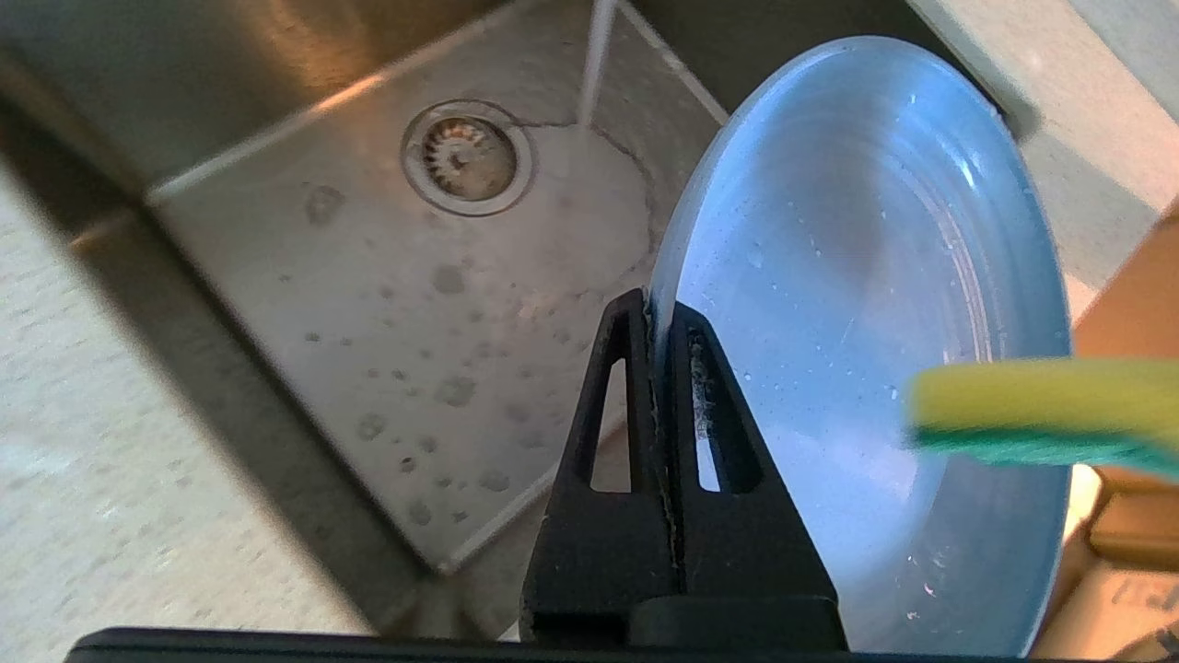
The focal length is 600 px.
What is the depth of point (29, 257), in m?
0.237
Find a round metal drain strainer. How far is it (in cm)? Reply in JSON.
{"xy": [464, 150], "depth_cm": 53.0}
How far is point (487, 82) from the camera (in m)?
0.552
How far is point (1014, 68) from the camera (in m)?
0.408
